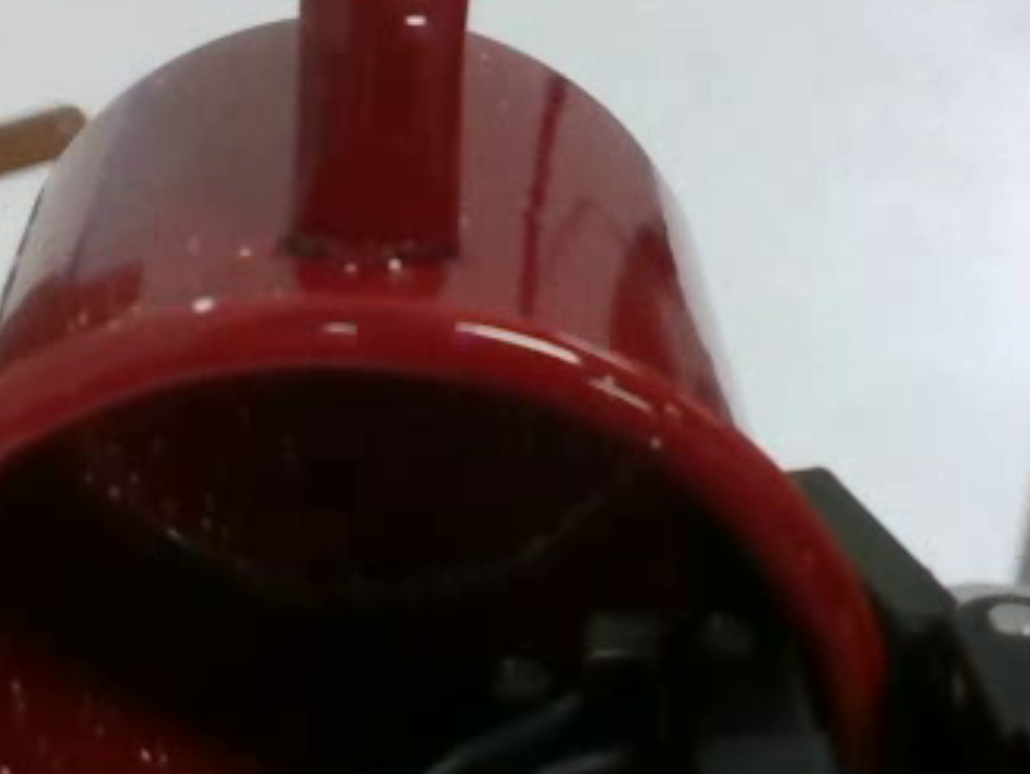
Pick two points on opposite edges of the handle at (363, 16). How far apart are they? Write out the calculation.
Actual size: about 1.2 cm
Edges: (303, 14), (467, 22)
Size in pixels = sqrt((467 - 303)^2 + (22 - 14)^2) = 164 px
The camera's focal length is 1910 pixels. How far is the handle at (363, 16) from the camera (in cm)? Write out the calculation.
Depth = focal length * actual size / size in pixels = 1910 * 1.2 / 164 = 14.0 cm
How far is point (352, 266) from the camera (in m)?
0.140
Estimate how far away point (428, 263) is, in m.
0.143
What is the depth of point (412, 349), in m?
0.134
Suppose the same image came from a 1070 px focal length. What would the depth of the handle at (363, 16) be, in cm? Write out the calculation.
Depth = focal length * actual size / size in pixels = 1070 * 1.2 / 164 = 7.8 cm
